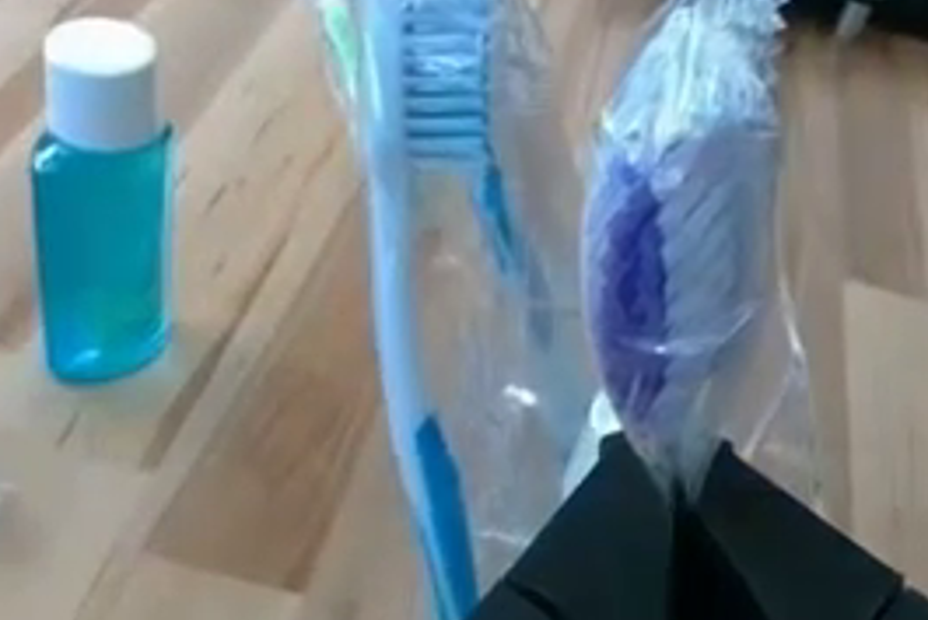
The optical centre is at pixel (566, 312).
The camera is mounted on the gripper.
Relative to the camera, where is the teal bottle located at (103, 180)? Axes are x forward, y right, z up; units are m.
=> (0.247, -0.101, 0.028)
